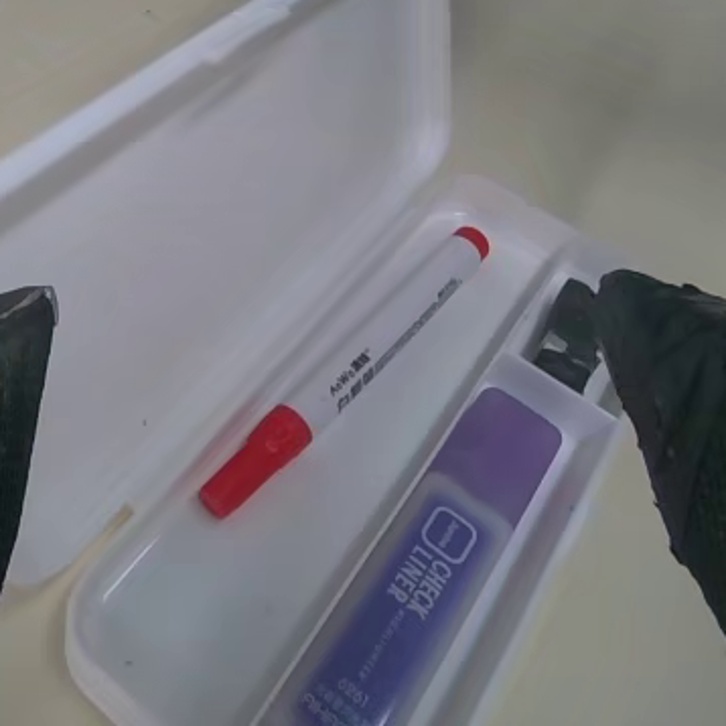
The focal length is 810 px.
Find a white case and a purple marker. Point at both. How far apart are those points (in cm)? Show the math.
White case: pixel (276, 248), depth ≈ 23.5 cm
Purple marker: pixel (372, 660), depth ≈ 17.3 cm
Offset in the image plane ≈ 9.1 cm
Depth offset = 23.5 - 17.3 = 6.2 cm
Distance = √(offset in the image plane² + depth offset²) = √(9.1² + 6.2²) = 11.0 cm
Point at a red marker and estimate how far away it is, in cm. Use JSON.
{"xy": [295, 422], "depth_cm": 21.0}
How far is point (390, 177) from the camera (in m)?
0.277
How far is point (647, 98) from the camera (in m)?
0.357
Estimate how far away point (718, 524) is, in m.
0.076
